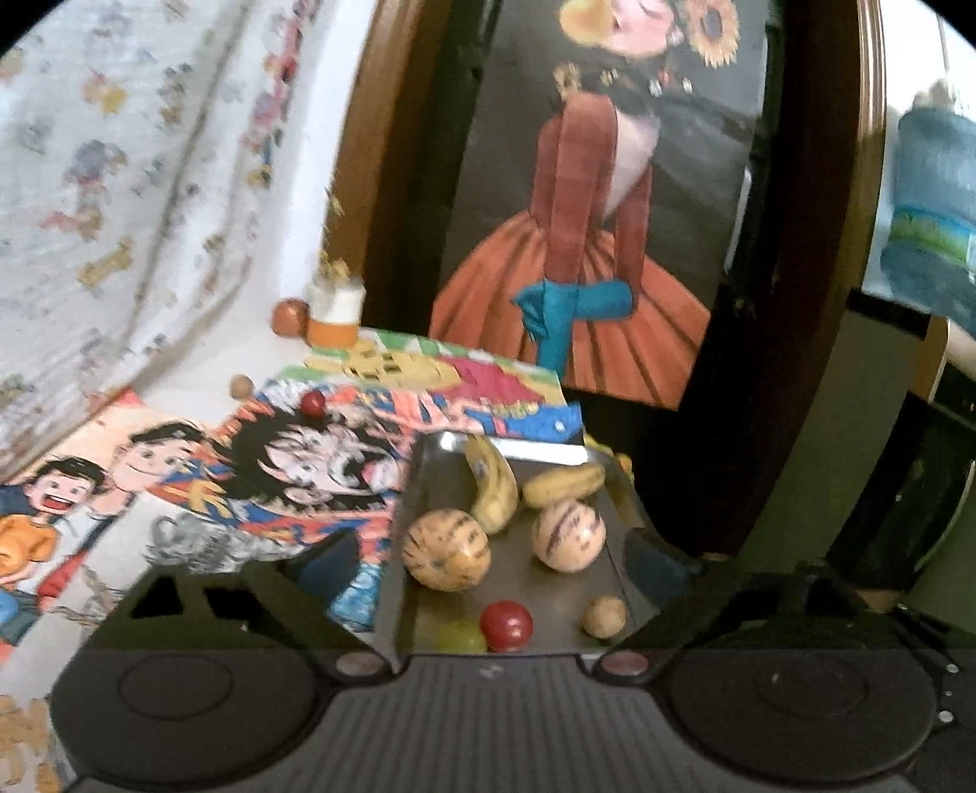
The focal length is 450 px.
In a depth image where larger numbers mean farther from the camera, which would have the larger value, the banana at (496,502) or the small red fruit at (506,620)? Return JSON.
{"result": "the banana"}
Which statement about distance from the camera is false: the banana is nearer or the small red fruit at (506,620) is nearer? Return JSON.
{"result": "the banana is nearer"}
